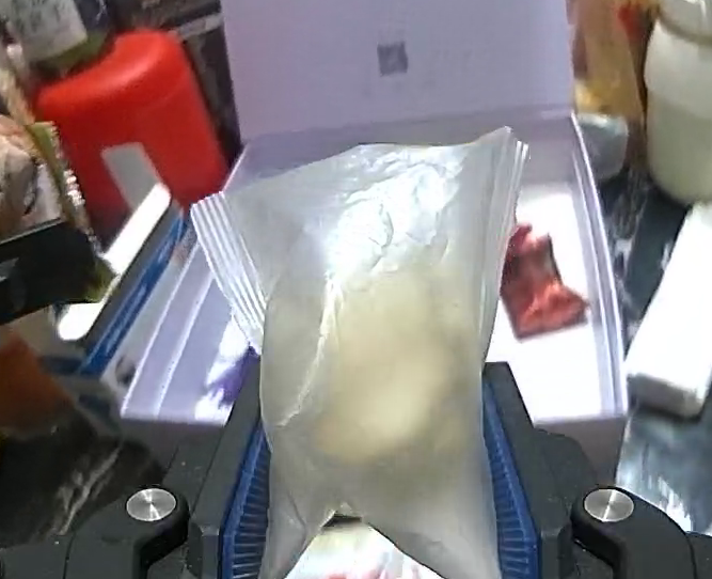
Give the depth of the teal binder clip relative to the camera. no teal binder clip visible
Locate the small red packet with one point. x=539, y=283
